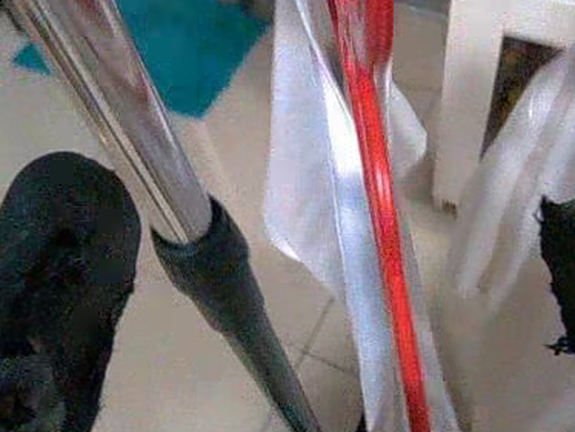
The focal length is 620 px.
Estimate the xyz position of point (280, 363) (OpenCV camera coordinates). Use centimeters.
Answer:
(-0.3, 7.2, 31.4)

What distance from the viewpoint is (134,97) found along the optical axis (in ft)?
0.458

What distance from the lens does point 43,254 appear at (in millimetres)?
74

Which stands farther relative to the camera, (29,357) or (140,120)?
(140,120)

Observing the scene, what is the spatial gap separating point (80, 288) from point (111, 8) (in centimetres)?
6.9

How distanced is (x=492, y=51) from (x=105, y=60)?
0.619 m

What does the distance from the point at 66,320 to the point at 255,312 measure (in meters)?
0.184

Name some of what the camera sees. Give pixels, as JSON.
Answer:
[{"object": "red hanger", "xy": [382, 143]}]

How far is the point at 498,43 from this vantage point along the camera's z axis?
0.652m

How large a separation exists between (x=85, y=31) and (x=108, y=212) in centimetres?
4.9

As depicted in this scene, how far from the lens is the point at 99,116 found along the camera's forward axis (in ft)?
0.457

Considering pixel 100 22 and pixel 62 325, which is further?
pixel 100 22

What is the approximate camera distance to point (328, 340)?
0.930m

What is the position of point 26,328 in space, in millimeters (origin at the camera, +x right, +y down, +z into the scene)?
(-28, 12, 68)

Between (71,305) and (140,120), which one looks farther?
(140,120)

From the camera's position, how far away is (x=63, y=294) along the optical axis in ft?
0.243

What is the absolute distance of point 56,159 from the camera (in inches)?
4.05

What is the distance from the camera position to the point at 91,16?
0.383ft
